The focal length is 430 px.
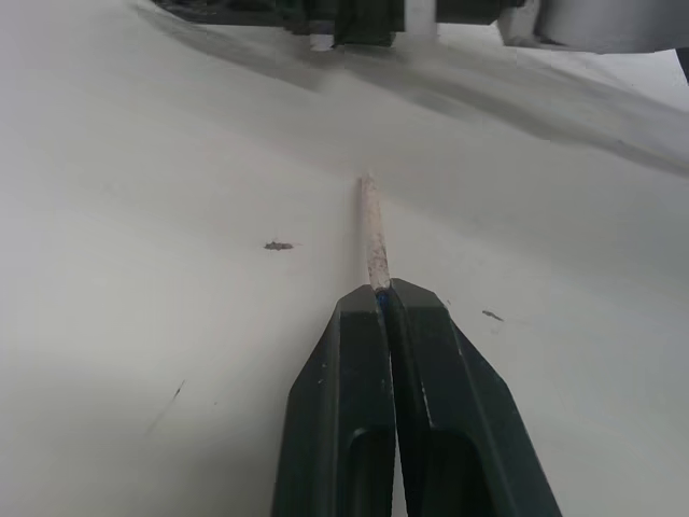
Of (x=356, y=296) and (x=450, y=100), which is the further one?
(x=450, y=100)

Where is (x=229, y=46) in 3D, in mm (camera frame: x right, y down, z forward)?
(-47, -86, 172)

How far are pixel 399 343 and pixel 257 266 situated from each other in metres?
0.051

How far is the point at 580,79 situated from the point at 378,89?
121 mm

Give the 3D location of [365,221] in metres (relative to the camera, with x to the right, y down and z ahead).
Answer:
(0.006, -0.010, 0.122)

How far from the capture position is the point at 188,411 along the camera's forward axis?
0.086 m

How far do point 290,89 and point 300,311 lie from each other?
9.7 centimetres

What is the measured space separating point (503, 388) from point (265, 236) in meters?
0.073

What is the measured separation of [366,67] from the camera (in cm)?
18.3

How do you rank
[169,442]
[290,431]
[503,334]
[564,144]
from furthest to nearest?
[564,144]
[503,334]
[169,442]
[290,431]

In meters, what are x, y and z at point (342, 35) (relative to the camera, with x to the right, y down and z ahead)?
(-0.001, -0.092, 0.174)

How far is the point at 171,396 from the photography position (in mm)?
87

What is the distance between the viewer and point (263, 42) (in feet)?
0.587

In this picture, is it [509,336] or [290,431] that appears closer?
[290,431]

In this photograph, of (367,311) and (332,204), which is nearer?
(367,311)

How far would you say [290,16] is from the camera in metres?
0.160

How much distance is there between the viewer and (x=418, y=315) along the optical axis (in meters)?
0.075

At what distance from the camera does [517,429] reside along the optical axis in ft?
0.200

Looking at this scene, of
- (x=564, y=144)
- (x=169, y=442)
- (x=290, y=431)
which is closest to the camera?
(x=290, y=431)

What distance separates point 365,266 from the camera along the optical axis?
114 mm

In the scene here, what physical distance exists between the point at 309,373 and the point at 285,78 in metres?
0.132

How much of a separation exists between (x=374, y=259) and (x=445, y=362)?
0.167 ft

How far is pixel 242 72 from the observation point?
163mm
